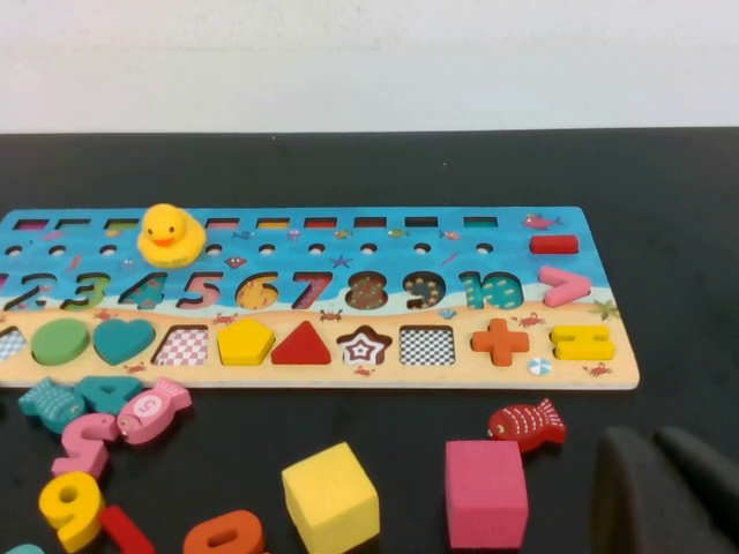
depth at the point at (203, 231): 51 centimeters
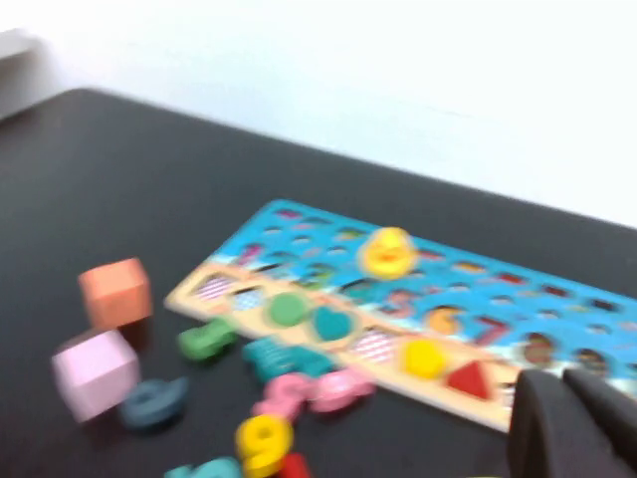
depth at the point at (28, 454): 37 centimeters
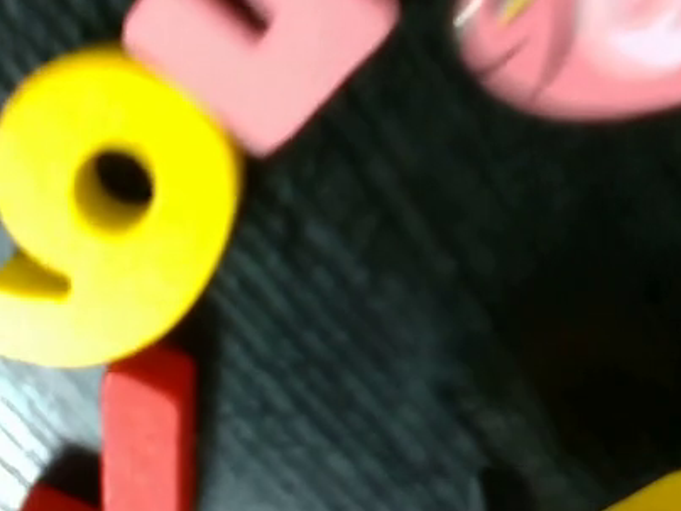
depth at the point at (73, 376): 13 centimeters
